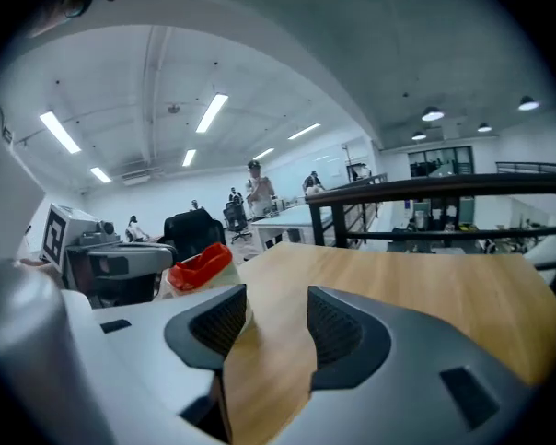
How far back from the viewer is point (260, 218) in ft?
6.702

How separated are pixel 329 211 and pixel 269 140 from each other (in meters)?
5.264

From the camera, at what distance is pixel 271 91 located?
2.661 m

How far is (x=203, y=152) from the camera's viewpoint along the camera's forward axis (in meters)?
4.959

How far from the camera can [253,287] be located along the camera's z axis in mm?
488

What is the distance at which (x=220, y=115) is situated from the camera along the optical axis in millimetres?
3083

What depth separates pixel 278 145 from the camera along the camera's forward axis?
17.552ft

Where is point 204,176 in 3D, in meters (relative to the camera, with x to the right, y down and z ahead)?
(-2.951, -1.854, 5.077)

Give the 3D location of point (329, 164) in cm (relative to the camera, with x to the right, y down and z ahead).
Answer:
(182.9, -206.7, 459.8)

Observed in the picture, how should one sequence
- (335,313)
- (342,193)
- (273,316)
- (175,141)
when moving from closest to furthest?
1. (335,313)
2. (273,316)
3. (342,193)
4. (175,141)

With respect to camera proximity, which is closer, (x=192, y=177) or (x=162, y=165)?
(x=162, y=165)

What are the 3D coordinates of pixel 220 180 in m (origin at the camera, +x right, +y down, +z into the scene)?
(-2.409, -1.773, 5.444)

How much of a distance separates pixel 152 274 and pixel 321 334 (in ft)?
0.598

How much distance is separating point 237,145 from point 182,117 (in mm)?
2768

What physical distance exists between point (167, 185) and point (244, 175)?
3.201 meters

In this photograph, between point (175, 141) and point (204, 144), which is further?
point (204, 144)

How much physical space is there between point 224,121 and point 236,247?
3.645 meters

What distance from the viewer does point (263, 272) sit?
0.582m

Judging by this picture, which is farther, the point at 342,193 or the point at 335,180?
the point at 335,180

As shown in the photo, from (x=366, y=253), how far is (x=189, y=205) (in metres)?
5.616

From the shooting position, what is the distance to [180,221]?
0.863 m

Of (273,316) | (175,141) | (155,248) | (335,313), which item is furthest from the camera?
(175,141)

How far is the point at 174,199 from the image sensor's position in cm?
437.1
